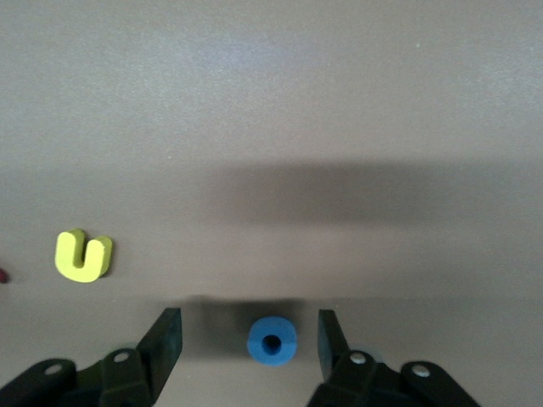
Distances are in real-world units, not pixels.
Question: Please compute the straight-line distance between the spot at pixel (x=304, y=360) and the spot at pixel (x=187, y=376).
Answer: 0.065 m

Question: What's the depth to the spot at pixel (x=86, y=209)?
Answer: 0.162 m

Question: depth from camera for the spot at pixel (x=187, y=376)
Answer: 0.180 m

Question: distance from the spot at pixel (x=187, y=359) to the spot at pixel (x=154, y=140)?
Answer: 0.118 m

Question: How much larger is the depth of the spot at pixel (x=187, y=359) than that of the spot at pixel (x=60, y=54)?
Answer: 0.030 m

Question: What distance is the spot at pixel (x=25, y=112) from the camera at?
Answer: 0.154 m

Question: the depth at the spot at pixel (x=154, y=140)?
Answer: 0.155 m

